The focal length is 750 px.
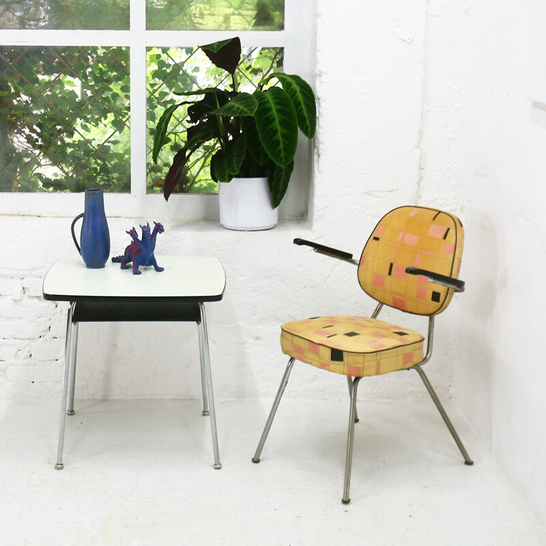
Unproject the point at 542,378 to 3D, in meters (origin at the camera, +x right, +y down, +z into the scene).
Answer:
(0.81, 0.32, 2.25)

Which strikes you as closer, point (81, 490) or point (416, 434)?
point (81, 490)

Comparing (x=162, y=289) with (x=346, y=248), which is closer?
(x=162, y=289)

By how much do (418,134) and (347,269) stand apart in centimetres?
61

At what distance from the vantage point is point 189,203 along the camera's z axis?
322 centimetres

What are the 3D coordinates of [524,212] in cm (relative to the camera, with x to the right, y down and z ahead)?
(80, -19, 238)

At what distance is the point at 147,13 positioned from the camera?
3.09 meters

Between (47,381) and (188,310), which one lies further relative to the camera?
(47,381)

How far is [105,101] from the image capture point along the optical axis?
10.4ft

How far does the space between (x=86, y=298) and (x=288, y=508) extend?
2.94 ft

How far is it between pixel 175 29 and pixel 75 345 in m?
1.35

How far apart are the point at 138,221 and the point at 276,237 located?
59 centimetres

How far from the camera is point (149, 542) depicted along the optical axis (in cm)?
211

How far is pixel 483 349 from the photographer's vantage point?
279 cm

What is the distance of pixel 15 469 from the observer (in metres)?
2.49

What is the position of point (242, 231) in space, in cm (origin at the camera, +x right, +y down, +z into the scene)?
(-12, -17, 303)

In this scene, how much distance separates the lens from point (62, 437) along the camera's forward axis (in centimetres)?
250

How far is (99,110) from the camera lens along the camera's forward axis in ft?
10.4

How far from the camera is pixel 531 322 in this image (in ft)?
7.67

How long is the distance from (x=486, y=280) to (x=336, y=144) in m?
0.79

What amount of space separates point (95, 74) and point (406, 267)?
154 centimetres
